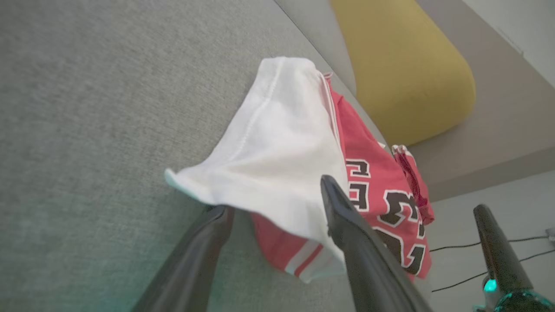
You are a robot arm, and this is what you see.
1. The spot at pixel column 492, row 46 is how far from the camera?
82.5 centimeters
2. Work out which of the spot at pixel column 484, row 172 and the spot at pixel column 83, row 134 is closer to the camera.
The spot at pixel column 83, row 134
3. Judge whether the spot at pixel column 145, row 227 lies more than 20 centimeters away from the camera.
No
